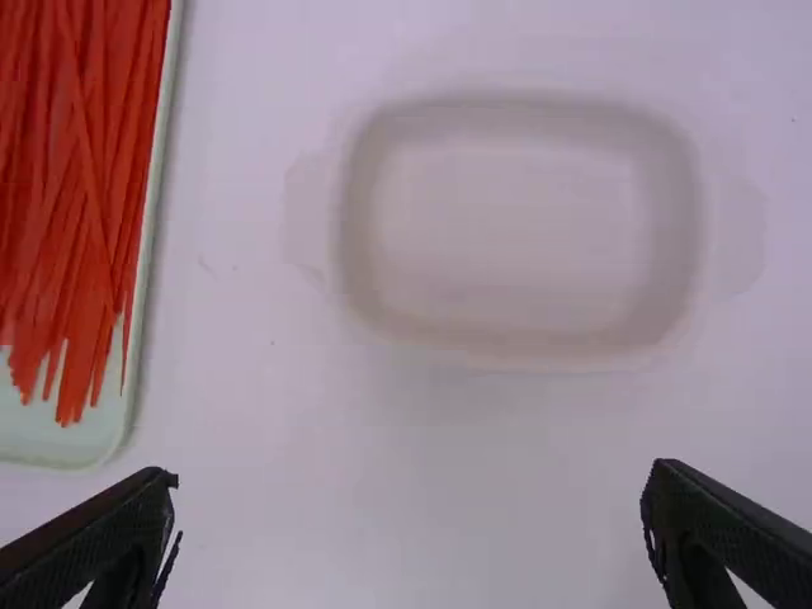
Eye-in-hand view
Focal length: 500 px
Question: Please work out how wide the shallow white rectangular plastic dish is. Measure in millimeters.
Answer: 185 millimetres

